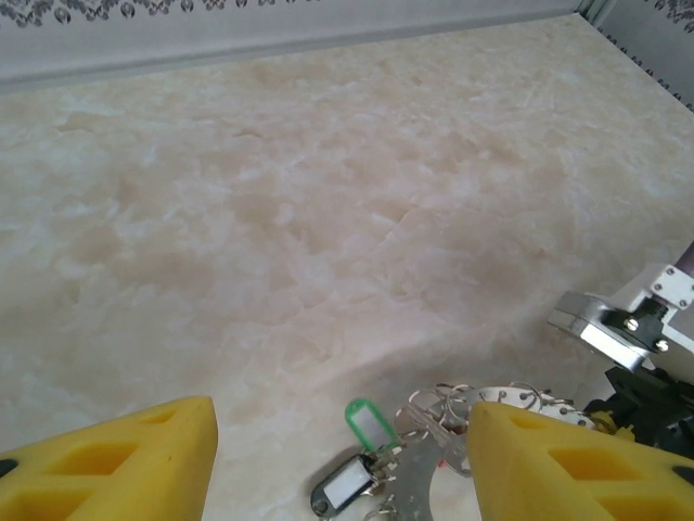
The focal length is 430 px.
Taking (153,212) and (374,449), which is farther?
(153,212)

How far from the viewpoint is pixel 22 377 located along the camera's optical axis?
11.09 inches

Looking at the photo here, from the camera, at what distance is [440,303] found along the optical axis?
1.189ft

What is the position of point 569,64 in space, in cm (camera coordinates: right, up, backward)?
(32.5, 28.2, -59.7)

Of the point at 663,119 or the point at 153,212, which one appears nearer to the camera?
the point at 153,212

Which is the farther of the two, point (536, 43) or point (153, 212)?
point (536, 43)

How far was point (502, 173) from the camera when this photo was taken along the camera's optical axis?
45.8 cm

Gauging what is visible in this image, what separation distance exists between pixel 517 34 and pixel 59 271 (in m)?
0.654

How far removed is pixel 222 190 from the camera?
38.6cm

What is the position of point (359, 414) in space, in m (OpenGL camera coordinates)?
(0.014, -0.106, -0.302)

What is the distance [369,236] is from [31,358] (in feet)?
0.892

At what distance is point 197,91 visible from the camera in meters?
0.447

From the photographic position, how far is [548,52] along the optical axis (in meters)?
0.604

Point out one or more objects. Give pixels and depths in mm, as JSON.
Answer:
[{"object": "dark tag", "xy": [342, 490], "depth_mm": 270}]

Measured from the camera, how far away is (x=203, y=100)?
0.441 metres

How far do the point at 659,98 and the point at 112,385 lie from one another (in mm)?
744

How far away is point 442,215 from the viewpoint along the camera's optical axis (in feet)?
1.355

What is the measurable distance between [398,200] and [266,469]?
26.1 cm
